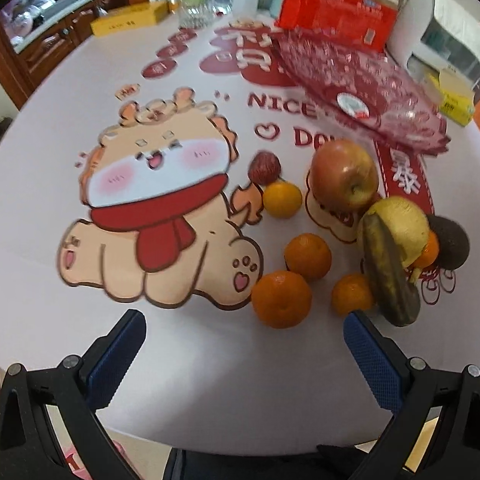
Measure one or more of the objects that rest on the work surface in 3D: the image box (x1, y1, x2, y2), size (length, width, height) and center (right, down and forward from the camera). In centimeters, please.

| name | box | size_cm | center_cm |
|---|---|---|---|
| red apple | [309, 140, 379, 213] | [6.2, 4.7, 6.7] | [8.7, -5.1, 19.8] |
| dark red fruit | [248, 150, 281, 186] | [2.8, 2.8, 2.8] | [2.3, -6.4, 21.8] |

